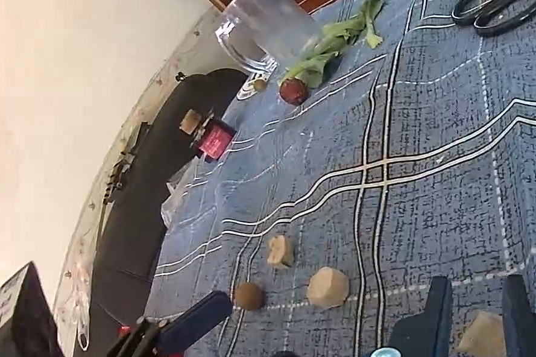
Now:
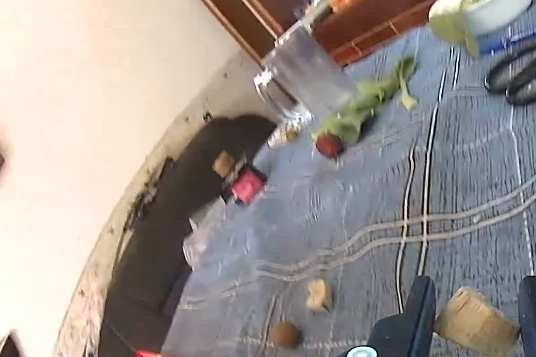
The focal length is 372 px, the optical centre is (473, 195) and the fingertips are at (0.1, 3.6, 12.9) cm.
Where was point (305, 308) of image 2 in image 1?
[268, 266]
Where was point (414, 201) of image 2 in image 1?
[374, 143]
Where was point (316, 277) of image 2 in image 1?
[278, 231]
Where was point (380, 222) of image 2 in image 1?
[339, 168]
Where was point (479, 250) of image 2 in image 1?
[442, 194]
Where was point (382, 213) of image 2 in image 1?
[341, 158]
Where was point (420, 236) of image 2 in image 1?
[380, 181]
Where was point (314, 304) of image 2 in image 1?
[275, 262]
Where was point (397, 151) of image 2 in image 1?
[360, 91]
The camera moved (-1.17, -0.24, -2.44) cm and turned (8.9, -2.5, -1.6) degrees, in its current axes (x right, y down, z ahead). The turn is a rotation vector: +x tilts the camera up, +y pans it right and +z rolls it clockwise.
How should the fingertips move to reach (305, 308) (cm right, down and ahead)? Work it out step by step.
Match in image 1: (268, 266)
Lens distortion: too large to triangulate
Estimated depth ≈ 27.2 cm
Right of the camera ≈ -13.7 cm
Down from the camera ≈ 9.2 cm
Offset = (right, down, depth) - fingertips = (-13.7, 9.2, 27.2) - (0.1, 3.6, 12.9) = (-13.8, 5.6, 14.3) cm
Would the fingertips close on that exact spot? no
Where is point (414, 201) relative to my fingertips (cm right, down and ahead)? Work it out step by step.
Match in image 1: (374, 143)
Lens distortion: too large to triangulate
Estimated depth ≈ 27.0 cm
Right of the camera = (x - centre x) × depth / focal length = (414 - 473) × 27.0 / 372 = -4.3 cm
Down from the camera = (y - centre y) × depth / focal length = (201 - 195) × 27.0 / 372 = 0.4 cm
Offset = (right, down, depth) - fingertips = (-4.3, 0.4, 27.0) - (0.1, 3.6, 12.9) = (-4.4, -3.2, 14.1) cm
Would the fingertips close on that exact spot? no
